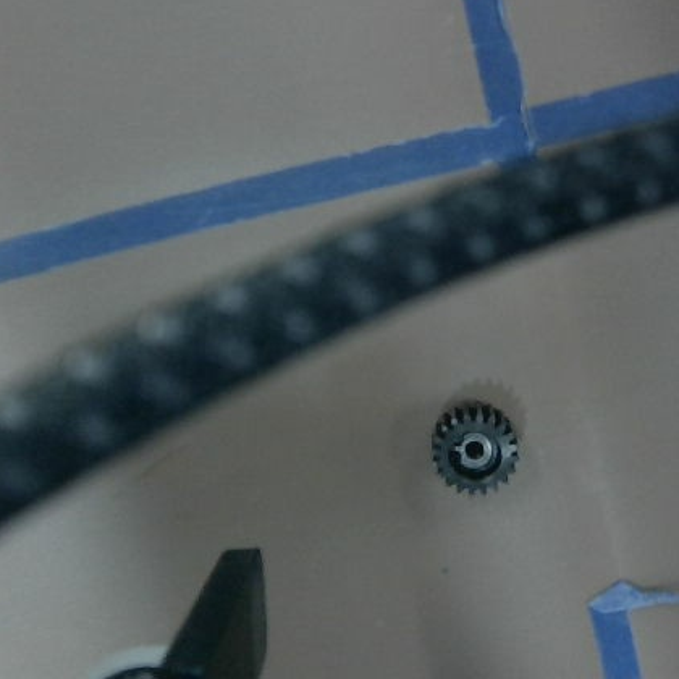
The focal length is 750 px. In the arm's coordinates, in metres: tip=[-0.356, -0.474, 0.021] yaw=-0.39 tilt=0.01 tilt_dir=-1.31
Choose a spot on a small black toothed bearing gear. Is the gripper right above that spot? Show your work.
Small black toothed bearing gear: pixel (474, 435)
Spot straight below the gripper: (476, 494)
Offset right in the picture ≈ -0.001 m
Offset up in the picture ≈ 0.018 m
Picture right, in the arm's axes = (cos(yaw), sin(yaw)) = (cos(-0.39), sin(-0.39)) = (0.925, -0.380)
Picture up, in the arm's axes = (-sin(yaw), cos(yaw)) = (0.380, 0.925)
Move = offset right * picture right + offset up * picture up = -0.001 * (0.925, -0.380) + 0.018 * (0.380, 0.925) = (0.006, 0.017) m
Target = tip + move = (-0.356, -0.474) + (0.006, 0.017) = (-0.350, -0.457) m
Length of the move = sqrt(0.006^2 + 0.017^2) = 0.018 m
Lined up (within 0.02 m)? 0.018 < 0.02, so yes
